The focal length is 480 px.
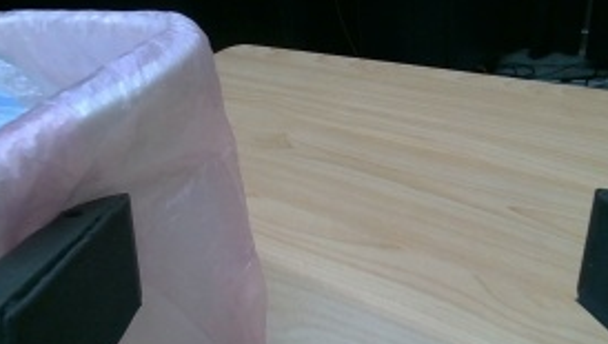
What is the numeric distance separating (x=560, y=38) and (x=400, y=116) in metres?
1.918

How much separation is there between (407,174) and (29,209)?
0.275 metres

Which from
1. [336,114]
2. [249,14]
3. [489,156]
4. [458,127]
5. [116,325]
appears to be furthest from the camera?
[249,14]

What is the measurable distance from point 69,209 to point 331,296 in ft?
0.589

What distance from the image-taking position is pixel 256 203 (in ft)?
1.079

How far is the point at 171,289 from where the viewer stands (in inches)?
4.82

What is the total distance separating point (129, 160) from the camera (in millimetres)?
97

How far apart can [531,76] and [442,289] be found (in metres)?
1.892

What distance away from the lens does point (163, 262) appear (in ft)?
0.380

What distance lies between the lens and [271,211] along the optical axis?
0.317 meters

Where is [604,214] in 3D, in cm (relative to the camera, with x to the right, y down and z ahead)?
(5.5, 0.8, 8.6)

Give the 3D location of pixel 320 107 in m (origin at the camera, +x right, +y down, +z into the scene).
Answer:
(0.015, -0.058, 0.439)

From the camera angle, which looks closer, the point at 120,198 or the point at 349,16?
the point at 120,198

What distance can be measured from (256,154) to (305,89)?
4.88 inches

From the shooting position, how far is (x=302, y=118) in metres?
0.424

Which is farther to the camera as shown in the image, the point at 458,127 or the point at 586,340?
the point at 458,127

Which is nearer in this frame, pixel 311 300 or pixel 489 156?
pixel 311 300

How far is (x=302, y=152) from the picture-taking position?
0.377m

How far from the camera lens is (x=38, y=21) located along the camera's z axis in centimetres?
18.0

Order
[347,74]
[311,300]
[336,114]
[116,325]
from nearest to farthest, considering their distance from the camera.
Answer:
[116,325]
[311,300]
[336,114]
[347,74]

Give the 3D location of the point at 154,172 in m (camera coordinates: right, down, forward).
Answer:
(-0.032, 0.000, 0.103)

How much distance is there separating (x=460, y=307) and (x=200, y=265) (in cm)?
14.7

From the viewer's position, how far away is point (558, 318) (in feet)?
0.704
